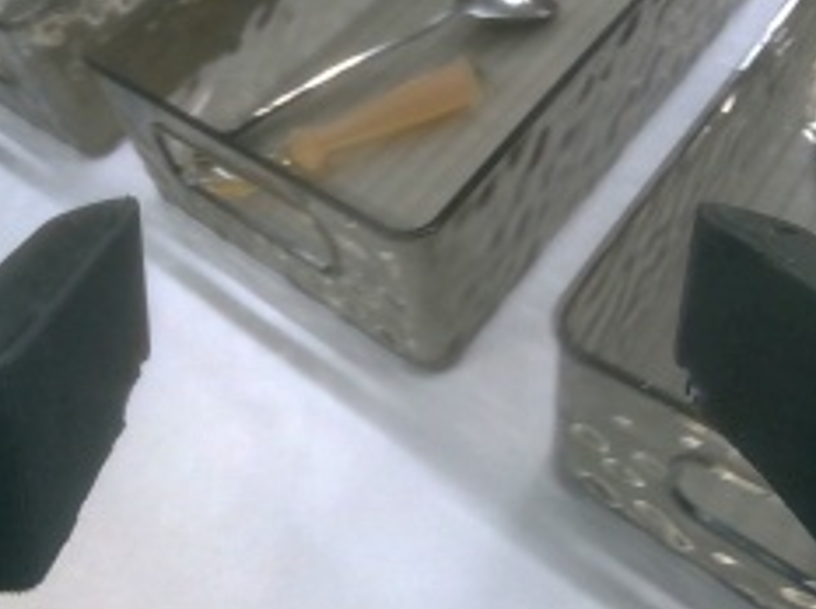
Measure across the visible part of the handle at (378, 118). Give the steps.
Real span ≈ 8.2 cm
Edge pixels: (289, 156), (473, 79)
Span in the image = √((473 - 289)² + (156 - 79)²) = 199 px
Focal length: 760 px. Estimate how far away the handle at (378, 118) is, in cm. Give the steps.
Distance = focal length · real span / span in the image = 760 · 8.2 / 199 = 31.3 cm
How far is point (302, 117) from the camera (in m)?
0.338
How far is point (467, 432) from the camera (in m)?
0.235
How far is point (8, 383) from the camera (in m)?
0.065
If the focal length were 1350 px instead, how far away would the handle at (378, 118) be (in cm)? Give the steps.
Distance = focal length · real span / span in the image = 1350 · 8.2 / 199 = 55.6 cm
